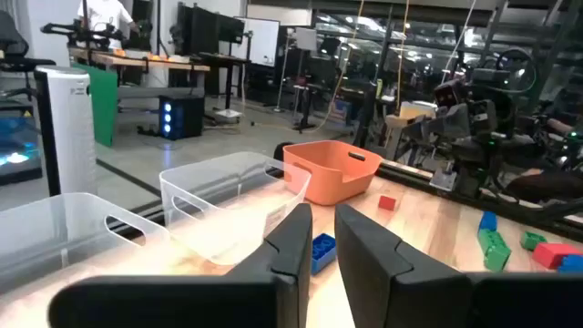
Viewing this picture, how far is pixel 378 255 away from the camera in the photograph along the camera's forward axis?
66 mm

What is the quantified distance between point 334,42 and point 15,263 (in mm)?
4035

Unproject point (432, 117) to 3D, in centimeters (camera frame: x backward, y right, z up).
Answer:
(-55.8, 26.2, 9.4)

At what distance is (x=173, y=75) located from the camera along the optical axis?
11.659 feet

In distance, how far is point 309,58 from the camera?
12.851ft

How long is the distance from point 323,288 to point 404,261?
0.30 metres

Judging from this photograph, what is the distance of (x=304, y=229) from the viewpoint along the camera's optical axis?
3.23 inches

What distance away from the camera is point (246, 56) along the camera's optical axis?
3.95 m

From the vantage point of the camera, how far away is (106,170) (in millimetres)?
2548

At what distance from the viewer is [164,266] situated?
0.34 metres

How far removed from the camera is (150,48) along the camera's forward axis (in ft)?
9.79

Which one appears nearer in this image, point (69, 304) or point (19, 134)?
point (69, 304)

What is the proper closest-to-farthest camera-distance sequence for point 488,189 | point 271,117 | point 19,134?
point 488,189, point 19,134, point 271,117

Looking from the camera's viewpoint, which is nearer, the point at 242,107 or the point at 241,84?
the point at 241,84

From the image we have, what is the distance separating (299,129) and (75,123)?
3355 millimetres

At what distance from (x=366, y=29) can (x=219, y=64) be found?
1947mm

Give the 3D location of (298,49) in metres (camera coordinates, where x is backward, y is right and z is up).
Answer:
(-3.891, 0.055, 1.558)

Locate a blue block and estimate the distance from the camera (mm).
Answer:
(321, 251), 376 mm
